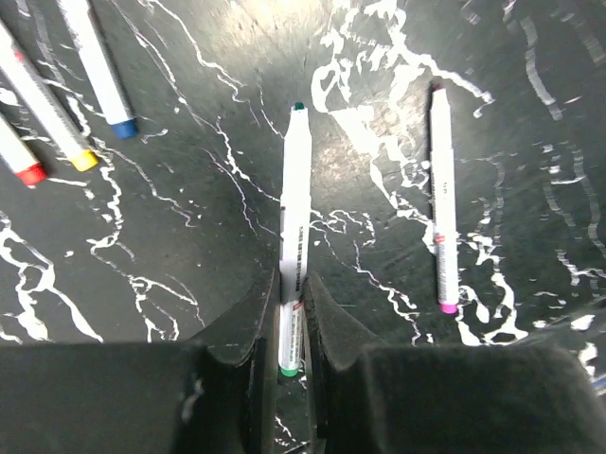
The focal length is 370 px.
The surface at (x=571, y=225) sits 8.5 in from the camera.
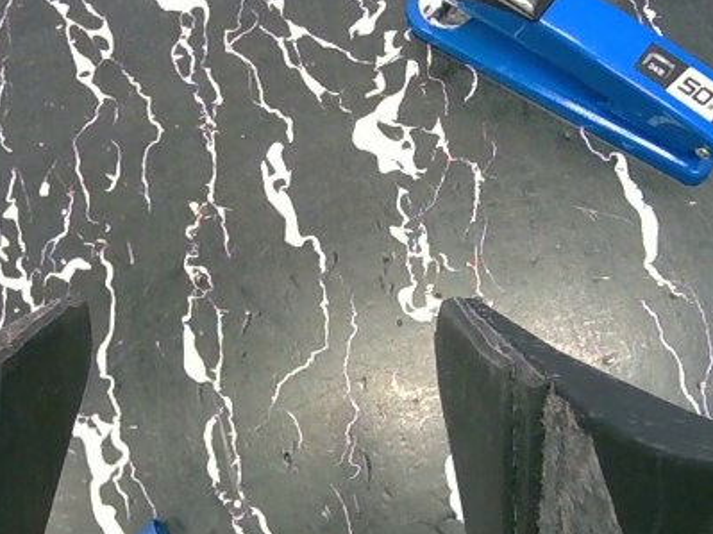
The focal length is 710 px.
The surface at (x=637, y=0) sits 12.5 in from the camera.
